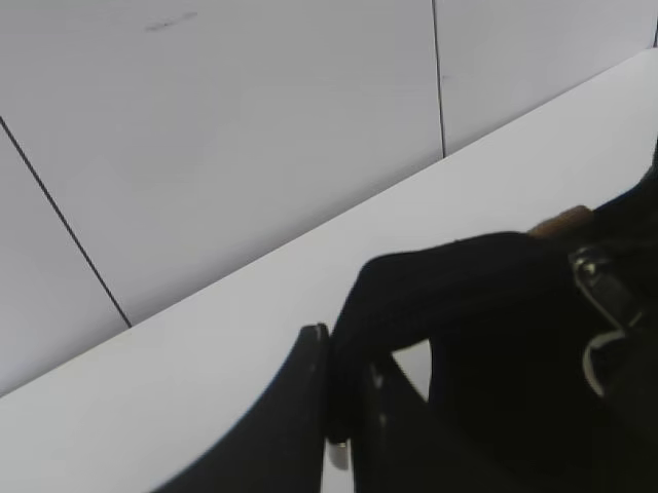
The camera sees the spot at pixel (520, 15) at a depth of 619 mm.
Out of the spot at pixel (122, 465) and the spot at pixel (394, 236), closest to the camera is the spot at pixel (122, 465).
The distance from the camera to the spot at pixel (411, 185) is 577 mm.
